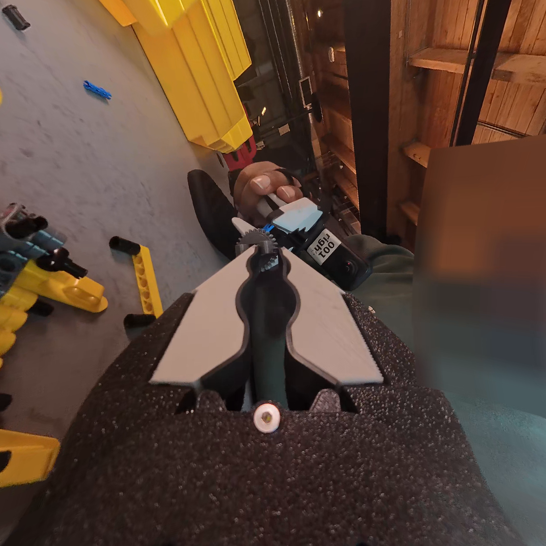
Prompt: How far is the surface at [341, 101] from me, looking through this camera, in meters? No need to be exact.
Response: The camera is 4.82 m from the surface at [341, 101].

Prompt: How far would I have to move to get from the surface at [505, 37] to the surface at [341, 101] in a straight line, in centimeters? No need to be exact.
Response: Looks like 303 cm.

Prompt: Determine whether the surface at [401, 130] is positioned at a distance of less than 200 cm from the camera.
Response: No.

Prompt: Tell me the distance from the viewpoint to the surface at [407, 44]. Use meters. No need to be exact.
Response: It's about 2.98 m away.

